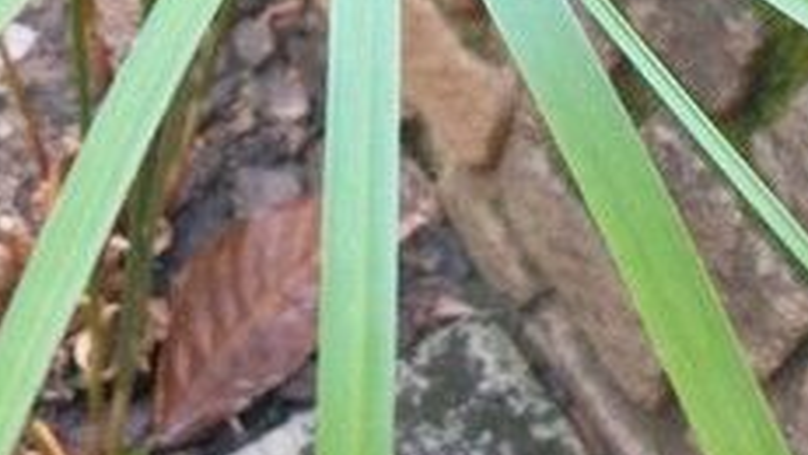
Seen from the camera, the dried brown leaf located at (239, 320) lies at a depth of 1.37 meters.
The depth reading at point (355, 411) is 0.82 meters.
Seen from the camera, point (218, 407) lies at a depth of 1.35 meters.
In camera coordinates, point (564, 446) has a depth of 1.38 meters.
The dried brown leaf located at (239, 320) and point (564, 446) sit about 0.14 meters from each other.
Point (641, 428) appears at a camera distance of 1.35 meters.
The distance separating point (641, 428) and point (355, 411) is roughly 0.55 meters.
